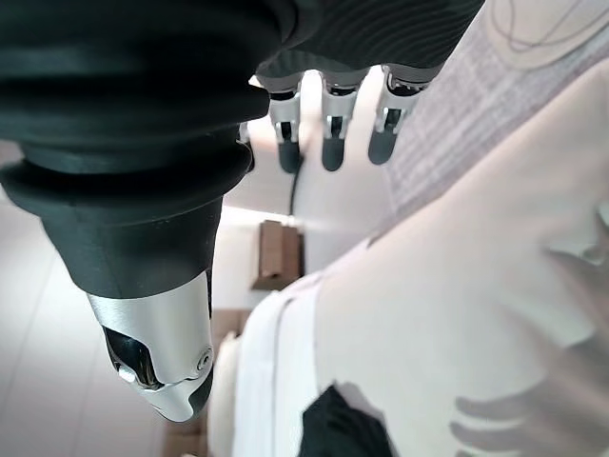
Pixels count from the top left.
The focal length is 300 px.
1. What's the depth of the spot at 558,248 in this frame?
Around 373mm.
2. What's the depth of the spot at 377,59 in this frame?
Around 93mm.
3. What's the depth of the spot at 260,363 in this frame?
Around 1206mm.
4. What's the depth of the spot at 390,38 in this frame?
Around 83mm.
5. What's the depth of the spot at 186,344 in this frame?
Around 81mm.
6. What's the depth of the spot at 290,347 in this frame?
Around 944mm.
